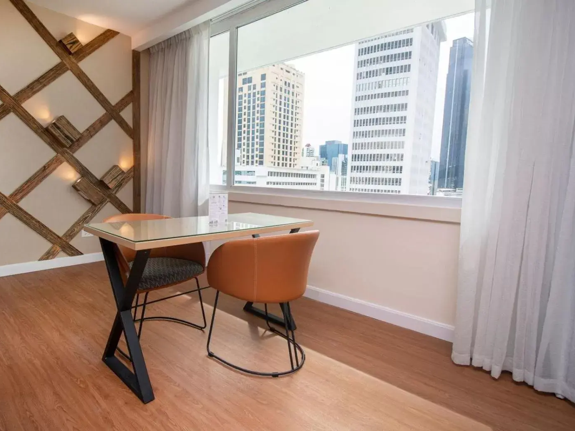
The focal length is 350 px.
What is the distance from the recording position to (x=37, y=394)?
1.55 meters

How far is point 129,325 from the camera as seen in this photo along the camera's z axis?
5.47 feet

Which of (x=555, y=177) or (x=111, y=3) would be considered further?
(x=111, y=3)

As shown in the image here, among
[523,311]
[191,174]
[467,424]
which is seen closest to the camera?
[467,424]

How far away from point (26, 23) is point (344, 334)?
13.1 feet

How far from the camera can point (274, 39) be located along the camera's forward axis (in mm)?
3310

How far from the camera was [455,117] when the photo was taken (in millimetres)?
2316

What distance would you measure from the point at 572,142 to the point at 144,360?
2373mm

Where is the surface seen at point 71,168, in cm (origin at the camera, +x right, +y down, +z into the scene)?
(-233, -51, 366)

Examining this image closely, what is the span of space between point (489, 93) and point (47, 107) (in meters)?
3.84

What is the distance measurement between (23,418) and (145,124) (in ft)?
11.6

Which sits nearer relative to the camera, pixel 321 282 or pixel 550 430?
pixel 550 430

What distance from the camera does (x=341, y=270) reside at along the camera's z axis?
279 centimetres

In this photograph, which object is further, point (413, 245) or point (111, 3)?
point (111, 3)

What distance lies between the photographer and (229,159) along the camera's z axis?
144 inches

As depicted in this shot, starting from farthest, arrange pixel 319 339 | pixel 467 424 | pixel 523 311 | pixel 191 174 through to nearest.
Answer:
pixel 191 174
pixel 319 339
pixel 523 311
pixel 467 424

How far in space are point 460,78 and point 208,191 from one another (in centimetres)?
244

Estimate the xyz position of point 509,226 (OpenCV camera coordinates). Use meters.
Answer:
(1.13, 0.06, 1.85)

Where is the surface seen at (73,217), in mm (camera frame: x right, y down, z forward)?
(-2349, 25, 3734)

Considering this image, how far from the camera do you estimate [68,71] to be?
3540 millimetres

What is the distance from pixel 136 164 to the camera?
423 centimetres

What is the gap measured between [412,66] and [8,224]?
3841 mm

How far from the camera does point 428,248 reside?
235cm
